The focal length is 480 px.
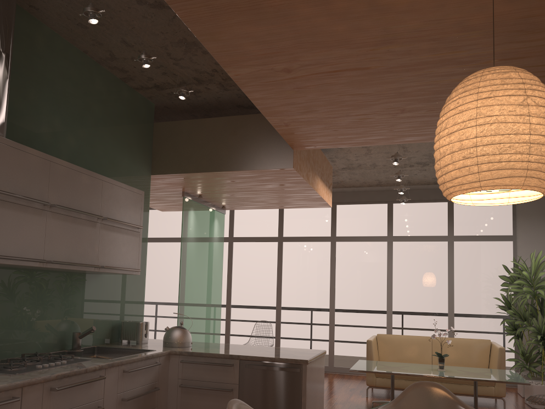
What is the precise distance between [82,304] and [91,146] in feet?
4.52

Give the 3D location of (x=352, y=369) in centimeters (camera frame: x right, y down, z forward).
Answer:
(92, 190, 545)

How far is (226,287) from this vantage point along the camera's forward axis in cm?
940

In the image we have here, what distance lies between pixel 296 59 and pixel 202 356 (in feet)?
7.93

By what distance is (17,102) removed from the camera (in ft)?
11.6

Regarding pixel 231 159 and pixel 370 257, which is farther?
pixel 370 257

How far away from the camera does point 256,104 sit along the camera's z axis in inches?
144

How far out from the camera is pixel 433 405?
2.99 meters

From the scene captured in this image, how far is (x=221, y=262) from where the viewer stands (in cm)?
702

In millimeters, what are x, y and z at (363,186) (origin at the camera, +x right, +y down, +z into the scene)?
(1649, -323, 8905)

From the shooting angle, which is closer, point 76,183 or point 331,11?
point 331,11

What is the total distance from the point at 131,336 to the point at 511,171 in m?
3.77

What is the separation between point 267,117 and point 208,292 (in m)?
3.35

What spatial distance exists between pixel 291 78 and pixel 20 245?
2000 millimetres

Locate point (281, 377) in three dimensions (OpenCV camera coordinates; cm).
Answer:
(7, 136, 369)

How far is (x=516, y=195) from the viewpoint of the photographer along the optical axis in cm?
185

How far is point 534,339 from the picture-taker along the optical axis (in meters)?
6.24

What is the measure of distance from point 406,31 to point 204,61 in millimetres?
2162

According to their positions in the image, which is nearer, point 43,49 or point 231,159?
point 43,49

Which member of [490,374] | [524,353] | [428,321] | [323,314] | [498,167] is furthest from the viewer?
[323,314]

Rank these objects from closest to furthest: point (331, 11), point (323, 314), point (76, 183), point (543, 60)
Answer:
point (331, 11)
point (543, 60)
point (76, 183)
point (323, 314)

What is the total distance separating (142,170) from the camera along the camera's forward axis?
504 centimetres

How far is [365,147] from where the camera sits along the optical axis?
6.62 metres
